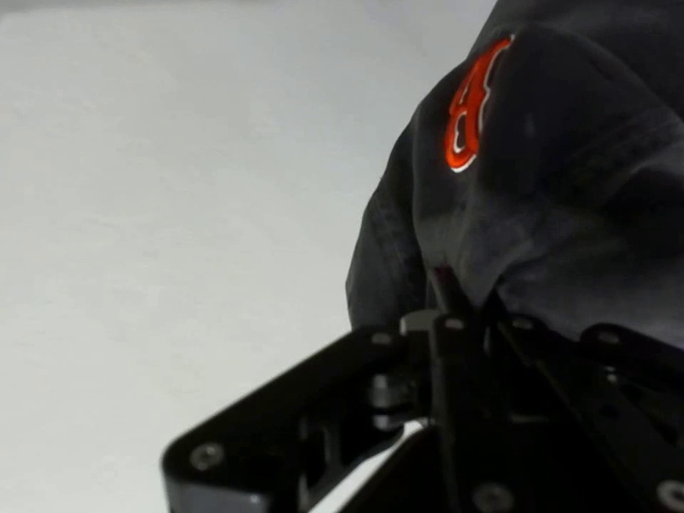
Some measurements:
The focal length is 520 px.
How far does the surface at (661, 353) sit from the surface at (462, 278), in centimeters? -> Around 5.8 cm.
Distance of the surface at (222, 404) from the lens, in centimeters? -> Around 48.3 cm.
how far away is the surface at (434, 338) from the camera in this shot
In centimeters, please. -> Around 11.9 cm.
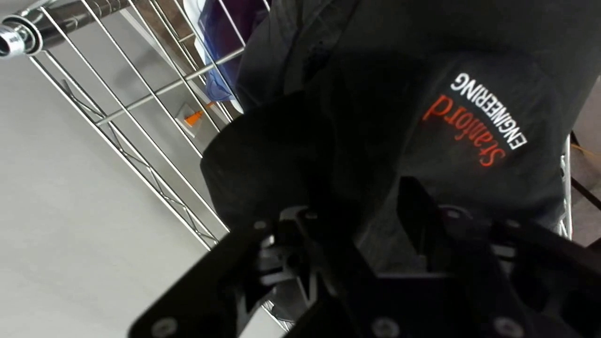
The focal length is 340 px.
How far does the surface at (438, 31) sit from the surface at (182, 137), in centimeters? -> Around 89.9 cm.
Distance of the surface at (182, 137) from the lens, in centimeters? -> Around 96.8 cm.
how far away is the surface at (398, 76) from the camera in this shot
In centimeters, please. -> Around 15.7 cm.
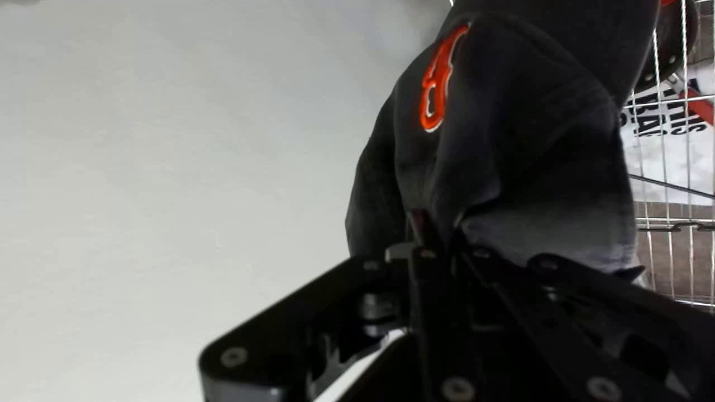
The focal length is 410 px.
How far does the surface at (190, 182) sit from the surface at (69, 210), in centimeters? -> Around 16.1 cm.
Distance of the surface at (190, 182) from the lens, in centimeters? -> Around 64.0 cm.
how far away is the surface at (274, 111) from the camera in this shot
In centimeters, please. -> Around 75.0 cm.
